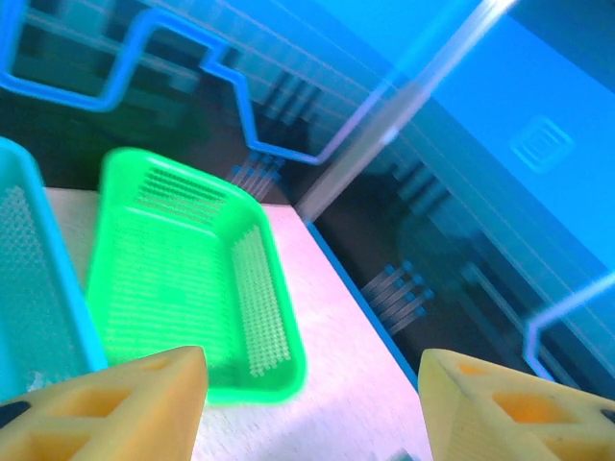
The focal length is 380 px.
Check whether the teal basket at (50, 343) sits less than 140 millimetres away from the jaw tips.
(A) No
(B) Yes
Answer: A
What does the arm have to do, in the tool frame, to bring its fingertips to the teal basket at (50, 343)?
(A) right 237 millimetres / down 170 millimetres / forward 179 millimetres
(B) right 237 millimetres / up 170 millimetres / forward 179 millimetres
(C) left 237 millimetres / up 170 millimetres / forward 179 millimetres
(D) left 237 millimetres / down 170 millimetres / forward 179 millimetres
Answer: D
